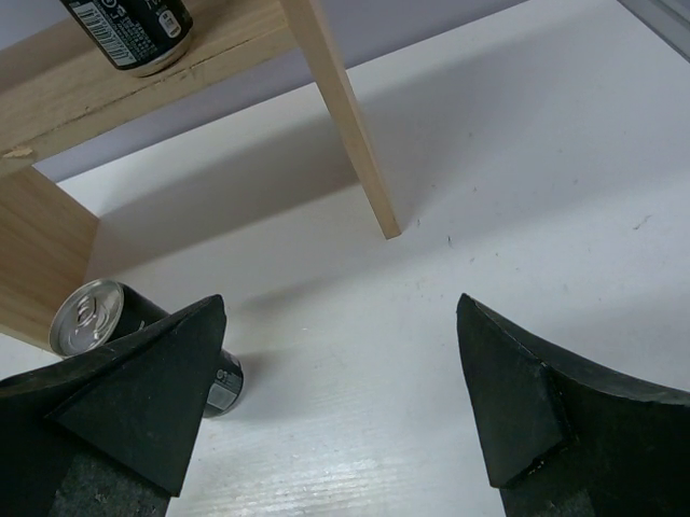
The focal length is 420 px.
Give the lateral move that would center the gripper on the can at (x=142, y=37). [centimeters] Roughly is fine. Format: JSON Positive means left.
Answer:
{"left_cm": 11}
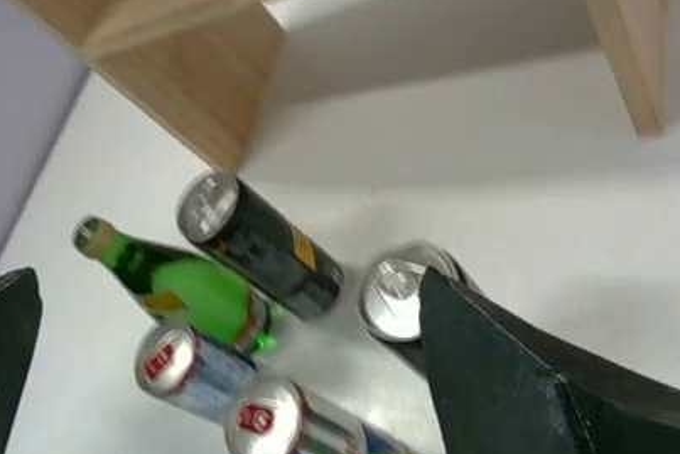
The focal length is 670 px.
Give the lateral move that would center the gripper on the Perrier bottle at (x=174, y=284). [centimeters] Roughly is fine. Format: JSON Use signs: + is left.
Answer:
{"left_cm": 5}
